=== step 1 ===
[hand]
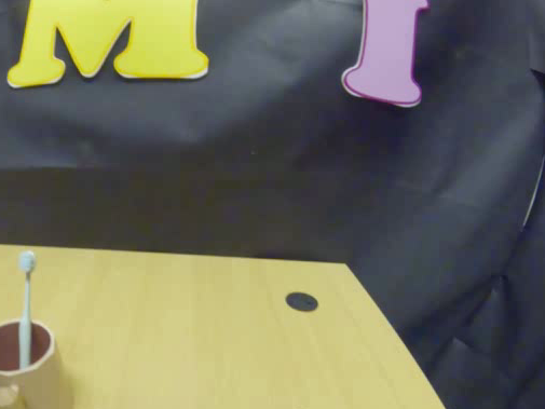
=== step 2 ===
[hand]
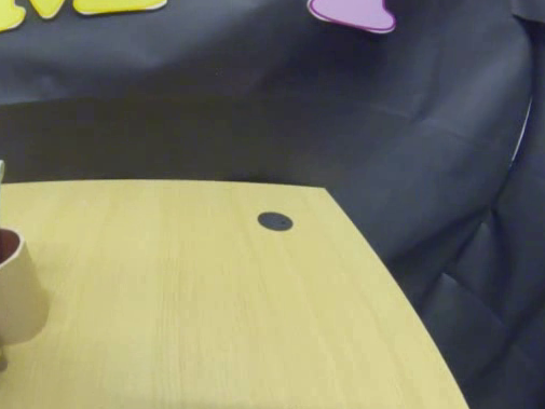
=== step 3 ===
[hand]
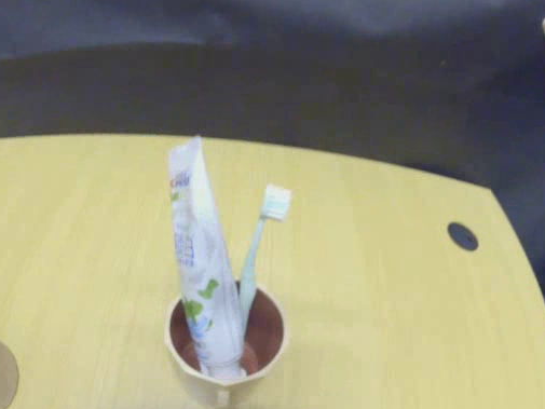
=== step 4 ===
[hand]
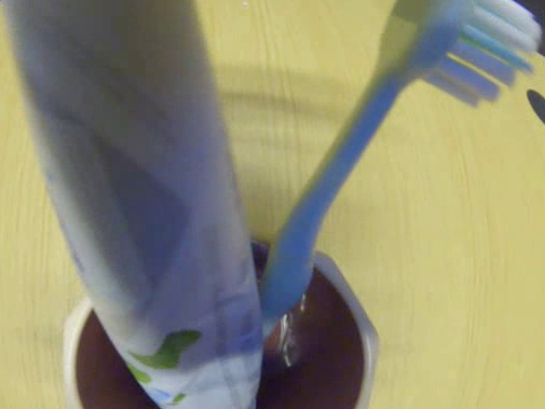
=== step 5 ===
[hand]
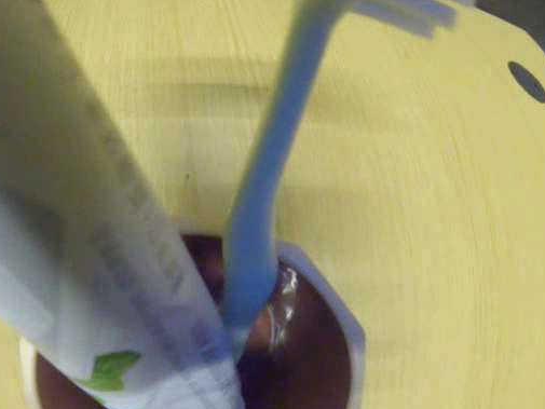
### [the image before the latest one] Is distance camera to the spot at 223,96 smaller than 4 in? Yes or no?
No

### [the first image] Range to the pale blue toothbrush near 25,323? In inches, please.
9.2

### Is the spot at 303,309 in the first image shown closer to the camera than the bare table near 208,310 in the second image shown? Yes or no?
No

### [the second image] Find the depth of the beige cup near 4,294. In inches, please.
8.7

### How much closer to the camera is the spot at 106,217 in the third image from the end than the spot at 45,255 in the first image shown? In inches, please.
6.6

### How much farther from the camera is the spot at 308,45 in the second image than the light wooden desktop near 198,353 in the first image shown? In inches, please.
6.0

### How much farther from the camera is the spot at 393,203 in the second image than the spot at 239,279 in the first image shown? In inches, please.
4.5

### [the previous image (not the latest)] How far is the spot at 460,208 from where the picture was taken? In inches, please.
8.4

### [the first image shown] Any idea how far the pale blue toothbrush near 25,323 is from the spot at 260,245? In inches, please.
18.0

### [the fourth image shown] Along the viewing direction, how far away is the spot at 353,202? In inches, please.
7.8

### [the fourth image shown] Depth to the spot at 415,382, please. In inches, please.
6.9

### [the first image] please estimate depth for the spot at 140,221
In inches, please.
23.3

